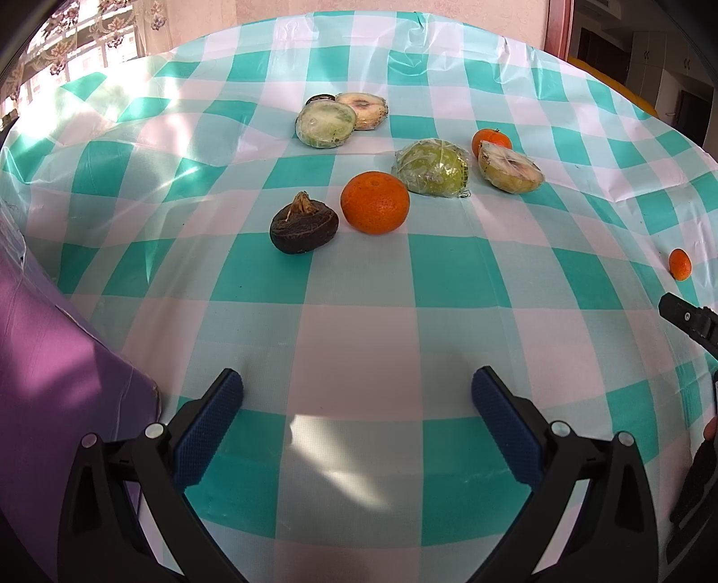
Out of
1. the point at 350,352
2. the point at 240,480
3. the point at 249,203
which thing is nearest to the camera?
the point at 240,480

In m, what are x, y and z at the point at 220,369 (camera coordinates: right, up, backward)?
(-0.066, -0.036, -0.118)

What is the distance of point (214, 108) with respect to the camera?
22.6cm

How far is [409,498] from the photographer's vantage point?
85 mm

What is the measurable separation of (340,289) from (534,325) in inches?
4.33

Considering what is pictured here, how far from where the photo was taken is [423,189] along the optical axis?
19.5cm

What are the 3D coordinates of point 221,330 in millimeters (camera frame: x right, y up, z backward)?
(-71, -18, -131)

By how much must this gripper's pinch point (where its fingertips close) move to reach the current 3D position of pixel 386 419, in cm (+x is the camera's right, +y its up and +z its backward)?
(1.2, -1.7, 2.4)

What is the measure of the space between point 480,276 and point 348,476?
0.127 metres

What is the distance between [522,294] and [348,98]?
28.8 cm

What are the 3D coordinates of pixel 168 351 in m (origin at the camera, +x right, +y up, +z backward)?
(-0.103, -0.031, -0.122)

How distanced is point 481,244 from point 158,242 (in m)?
0.240

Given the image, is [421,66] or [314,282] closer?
[314,282]

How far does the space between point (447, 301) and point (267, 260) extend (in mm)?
106

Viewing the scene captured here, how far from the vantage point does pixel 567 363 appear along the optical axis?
0.116 meters

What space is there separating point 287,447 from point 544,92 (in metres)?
0.501

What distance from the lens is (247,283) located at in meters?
0.149

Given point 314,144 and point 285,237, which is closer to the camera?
point 285,237

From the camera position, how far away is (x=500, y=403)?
83 millimetres

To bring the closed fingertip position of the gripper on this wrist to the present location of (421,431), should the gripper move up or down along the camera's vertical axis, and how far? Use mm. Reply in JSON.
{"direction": "down", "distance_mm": 22}

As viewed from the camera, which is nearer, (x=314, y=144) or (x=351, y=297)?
(x=351, y=297)

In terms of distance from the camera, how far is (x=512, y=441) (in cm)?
7.0

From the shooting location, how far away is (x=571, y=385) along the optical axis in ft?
0.355

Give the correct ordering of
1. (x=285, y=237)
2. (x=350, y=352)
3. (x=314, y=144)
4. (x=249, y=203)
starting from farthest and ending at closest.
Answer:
(x=314, y=144), (x=249, y=203), (x=285, y=237), (x=350, y=352)

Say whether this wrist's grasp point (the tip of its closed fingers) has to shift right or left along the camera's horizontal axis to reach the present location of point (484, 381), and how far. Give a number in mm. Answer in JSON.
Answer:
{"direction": "right", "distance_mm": 50}

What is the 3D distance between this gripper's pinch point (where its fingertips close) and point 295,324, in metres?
0.037

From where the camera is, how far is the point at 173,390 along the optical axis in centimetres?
10.9
